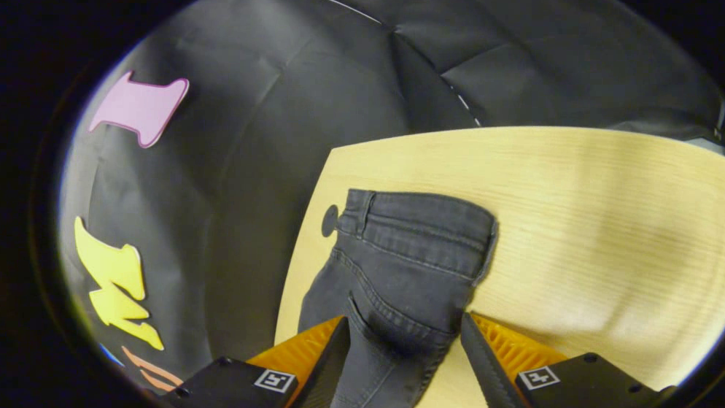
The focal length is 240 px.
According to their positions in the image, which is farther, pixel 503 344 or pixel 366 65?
pixel 366 65

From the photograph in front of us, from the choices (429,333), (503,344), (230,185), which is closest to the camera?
(503,344)

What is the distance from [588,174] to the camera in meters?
0.088

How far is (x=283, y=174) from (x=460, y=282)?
17.94 inches

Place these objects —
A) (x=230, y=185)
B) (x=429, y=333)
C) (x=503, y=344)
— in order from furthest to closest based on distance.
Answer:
(x=230, y=185) → (x=429, y=333) → (x=503, y=344)

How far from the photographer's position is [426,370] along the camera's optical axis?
0.118 metres

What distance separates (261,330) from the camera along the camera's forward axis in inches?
18.99

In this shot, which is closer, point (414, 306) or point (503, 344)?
point (503, 344)

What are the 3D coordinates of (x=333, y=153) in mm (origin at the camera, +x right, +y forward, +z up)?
(-63, 485, 121)

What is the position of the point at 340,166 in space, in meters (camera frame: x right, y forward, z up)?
(-0.039, 0.411, 0.076)

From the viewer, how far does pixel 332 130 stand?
1.712 feet

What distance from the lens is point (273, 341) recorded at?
1.646 ft

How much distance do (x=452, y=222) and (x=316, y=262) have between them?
0.273m

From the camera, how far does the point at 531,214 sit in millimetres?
114

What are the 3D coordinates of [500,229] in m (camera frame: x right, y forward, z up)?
(0.086, 0.127, -0.017)

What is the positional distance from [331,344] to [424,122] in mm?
628

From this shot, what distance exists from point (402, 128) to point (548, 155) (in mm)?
471

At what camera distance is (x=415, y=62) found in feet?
1.774

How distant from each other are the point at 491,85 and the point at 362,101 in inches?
16.09

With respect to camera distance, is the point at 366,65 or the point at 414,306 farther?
the point at 366,65

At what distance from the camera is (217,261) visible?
1.384 ft

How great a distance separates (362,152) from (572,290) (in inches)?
12.73

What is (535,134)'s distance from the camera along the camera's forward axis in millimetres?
126
